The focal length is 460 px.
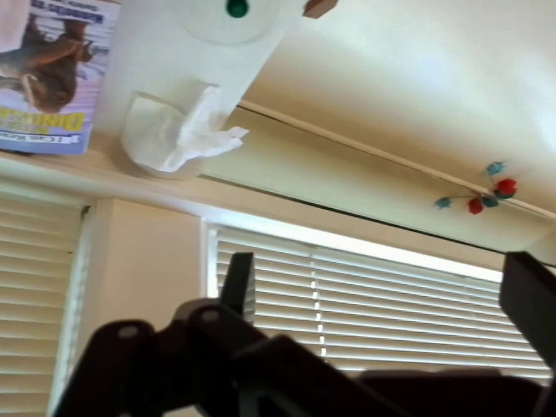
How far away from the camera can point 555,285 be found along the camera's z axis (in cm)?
12.8

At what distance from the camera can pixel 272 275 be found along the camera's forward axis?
75.5 centimetres

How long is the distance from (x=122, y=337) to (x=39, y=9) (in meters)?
0.412

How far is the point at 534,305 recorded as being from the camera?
136 mm

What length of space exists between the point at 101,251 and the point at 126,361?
1.771 ft

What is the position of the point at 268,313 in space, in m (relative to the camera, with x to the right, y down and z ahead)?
(-0.015, 0.163, 0.716)

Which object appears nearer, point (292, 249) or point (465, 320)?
point (292, 249)

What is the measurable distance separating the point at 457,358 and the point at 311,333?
0.373 metres

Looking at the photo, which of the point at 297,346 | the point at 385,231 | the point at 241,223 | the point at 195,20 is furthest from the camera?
the point at 385,231

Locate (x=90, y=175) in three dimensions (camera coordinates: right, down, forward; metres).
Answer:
(-0.243, -0.043, 0.611)

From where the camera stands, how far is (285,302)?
74.7 centimetres

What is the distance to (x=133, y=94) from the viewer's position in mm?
584

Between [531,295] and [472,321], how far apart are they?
97.2cm

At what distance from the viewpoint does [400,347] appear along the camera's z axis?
84.7 centimetres

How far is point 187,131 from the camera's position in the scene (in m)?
0.610

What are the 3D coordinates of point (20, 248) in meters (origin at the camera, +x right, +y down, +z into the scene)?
(-0.311, 0.049, 0.571)

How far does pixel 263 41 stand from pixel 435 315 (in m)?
0.681

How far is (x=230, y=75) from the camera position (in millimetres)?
570

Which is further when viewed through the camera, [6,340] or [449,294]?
[449,294]

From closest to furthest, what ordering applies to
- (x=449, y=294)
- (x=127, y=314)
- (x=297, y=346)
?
(x=297, y=346) → (x=127, y=314) → (x=449, y=294)

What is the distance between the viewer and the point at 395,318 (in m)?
0.876

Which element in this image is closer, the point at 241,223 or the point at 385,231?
the point at 241,223

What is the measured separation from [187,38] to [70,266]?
1.040ft
